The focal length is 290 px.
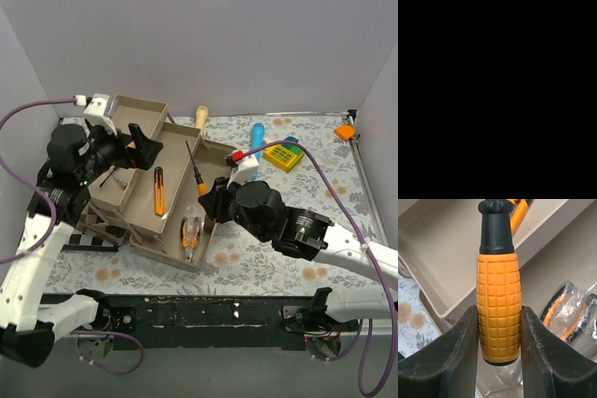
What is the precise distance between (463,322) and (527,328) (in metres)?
0.027

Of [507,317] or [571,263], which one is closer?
[507,317]

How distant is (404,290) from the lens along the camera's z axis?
54.2 centimetres

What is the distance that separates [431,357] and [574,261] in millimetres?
390

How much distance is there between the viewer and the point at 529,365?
9.9cm

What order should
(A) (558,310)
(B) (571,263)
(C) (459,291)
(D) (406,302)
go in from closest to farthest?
(C) (459,291) → (A) (558,310) → (B) (571,263) → (D) (406,302)

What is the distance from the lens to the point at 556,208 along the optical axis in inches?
11.02

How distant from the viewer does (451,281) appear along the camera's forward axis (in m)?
0.332

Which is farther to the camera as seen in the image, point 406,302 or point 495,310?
point 406,302

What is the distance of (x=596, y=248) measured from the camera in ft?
1.424

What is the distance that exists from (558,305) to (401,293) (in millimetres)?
300

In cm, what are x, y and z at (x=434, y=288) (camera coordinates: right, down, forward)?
(-7.2, -1.2, 32.8)

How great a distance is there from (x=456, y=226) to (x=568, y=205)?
0.457 ft

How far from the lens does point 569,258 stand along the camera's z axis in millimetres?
444

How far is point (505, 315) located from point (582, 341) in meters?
0.303

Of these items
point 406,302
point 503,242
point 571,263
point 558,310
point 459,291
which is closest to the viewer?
point 503,242

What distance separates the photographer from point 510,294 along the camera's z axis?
0.432 ft

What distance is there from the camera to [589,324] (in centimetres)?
41.0

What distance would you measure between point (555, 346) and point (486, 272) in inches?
2.06

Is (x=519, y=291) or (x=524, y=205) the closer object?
(x=519, y=291)

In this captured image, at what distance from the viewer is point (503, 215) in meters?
0.128

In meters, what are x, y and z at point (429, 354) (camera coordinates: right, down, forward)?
(-0.020, 0.016, 0.085)

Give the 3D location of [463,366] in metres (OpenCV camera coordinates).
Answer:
(-0.010, 0.019, 0.084)
